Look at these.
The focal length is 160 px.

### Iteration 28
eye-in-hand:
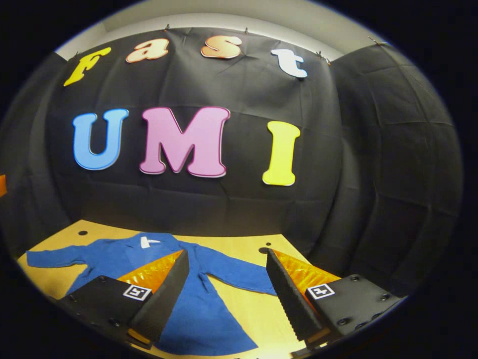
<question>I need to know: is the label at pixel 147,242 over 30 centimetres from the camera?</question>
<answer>Yes.</answer>
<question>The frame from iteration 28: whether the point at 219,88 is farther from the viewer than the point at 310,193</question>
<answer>No.</answer>

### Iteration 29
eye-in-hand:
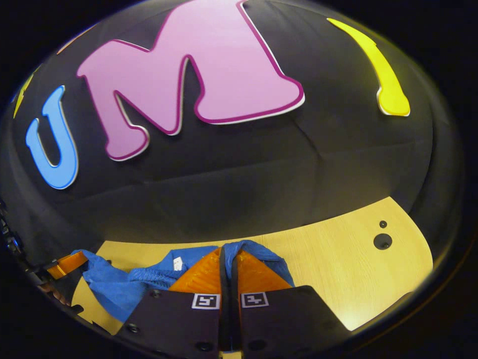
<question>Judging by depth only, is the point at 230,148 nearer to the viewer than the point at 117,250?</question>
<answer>Yes.</answer>
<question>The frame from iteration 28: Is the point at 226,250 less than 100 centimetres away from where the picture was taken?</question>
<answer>Yes.</answer>
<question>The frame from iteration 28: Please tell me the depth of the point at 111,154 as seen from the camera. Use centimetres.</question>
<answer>51.9 centimetres, roughly.</answer>
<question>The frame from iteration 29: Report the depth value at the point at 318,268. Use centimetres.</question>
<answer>25.3 centimetres or so.</answer>
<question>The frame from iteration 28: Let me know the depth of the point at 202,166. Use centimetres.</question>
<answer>About 61.8 centimetres from the camera.</answer>
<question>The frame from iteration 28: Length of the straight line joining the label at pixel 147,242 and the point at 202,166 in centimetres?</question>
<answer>About 42.9 centimetres apart.</answer>
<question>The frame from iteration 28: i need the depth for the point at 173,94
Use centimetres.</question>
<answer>54.3 centimetres or so.</answer>
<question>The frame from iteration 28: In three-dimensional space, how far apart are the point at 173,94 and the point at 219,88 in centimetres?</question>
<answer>It's about 20.3 centimetres.</answer>
